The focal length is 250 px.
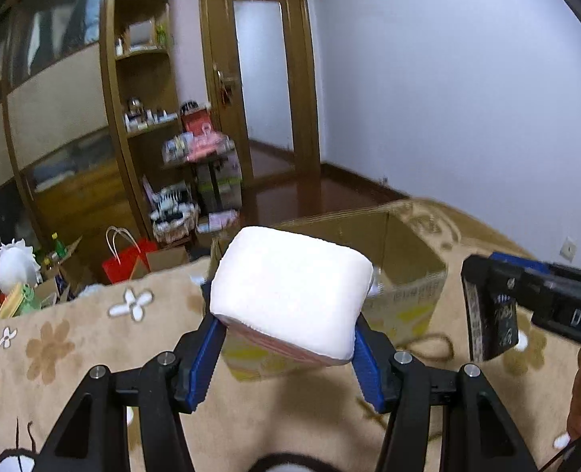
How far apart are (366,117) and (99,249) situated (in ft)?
6.38

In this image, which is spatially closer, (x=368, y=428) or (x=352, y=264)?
(x=352, y=264)

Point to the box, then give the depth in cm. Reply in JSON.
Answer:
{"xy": [412, 241], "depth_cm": 27.6}

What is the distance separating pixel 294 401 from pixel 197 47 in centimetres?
201.5

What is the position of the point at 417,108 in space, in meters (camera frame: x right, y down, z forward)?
(0.737, -0.747, 1.163)

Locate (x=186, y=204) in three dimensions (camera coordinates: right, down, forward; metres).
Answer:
(-0.575, -0.178, 1.283)

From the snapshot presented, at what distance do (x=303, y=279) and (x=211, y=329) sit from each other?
4.3 centimetres

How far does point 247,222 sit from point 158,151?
2.341 feet

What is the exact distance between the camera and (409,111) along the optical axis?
121.9 centimetres

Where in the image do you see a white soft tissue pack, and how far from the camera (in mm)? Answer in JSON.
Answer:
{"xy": [287, 289], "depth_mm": 98}

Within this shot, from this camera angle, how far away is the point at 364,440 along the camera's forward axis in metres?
0.17

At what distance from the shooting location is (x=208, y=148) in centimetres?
104.5

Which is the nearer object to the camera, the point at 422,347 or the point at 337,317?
the point at 337,317

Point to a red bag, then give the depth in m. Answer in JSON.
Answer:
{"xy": [127, 257], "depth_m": 0.758}

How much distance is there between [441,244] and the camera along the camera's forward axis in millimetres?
407

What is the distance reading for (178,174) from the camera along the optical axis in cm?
137.1

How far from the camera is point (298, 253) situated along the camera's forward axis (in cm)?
10.8

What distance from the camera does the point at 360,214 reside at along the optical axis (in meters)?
0.32

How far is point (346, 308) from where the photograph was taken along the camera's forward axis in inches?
3.68

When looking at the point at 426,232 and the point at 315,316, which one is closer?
the point at 315,316
